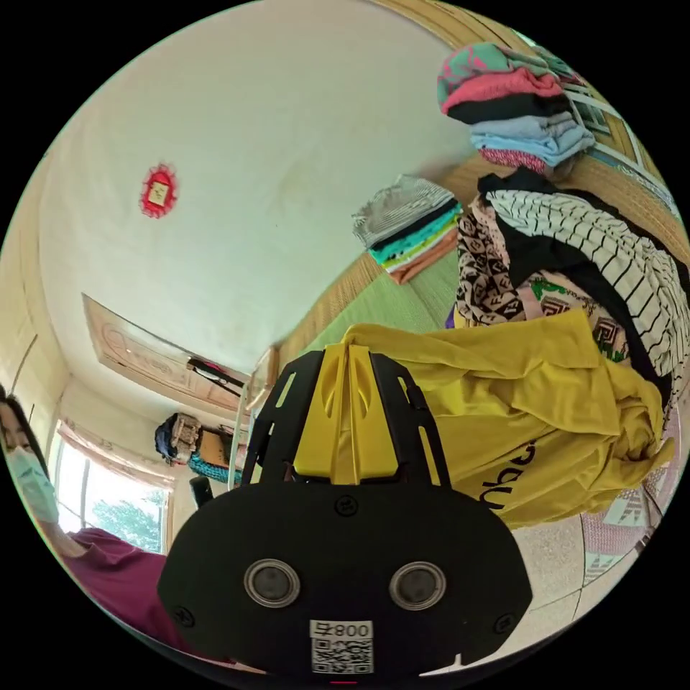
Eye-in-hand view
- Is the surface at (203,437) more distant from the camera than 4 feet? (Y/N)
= Y.
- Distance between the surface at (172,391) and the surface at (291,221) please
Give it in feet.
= 7.7
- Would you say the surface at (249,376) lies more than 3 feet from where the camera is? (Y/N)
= Y.
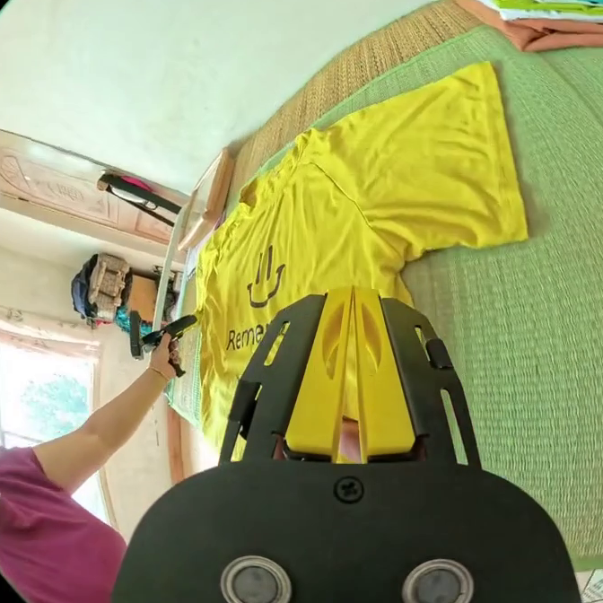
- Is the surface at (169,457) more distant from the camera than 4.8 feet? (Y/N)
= Y.
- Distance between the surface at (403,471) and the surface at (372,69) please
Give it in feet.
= 2.1
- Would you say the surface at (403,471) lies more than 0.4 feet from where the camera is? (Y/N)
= N.
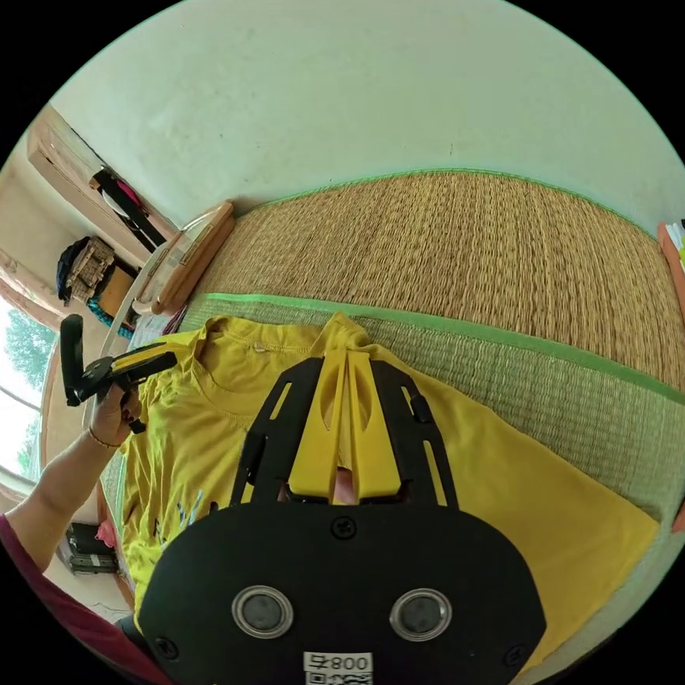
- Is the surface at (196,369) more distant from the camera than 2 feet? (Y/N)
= N.
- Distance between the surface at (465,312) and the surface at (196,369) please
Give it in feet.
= 1.2
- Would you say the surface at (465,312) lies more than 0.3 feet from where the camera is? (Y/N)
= Y.
